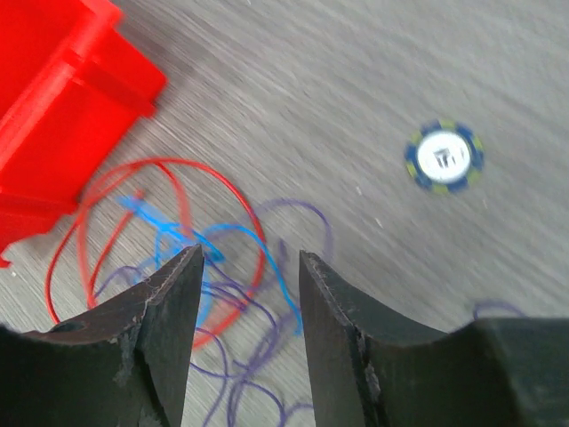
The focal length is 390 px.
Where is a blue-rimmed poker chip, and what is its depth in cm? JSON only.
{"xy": [444, 150], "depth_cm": 21.3}
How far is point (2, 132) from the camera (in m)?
0.308
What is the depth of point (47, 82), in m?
0.202
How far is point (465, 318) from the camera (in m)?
0.201
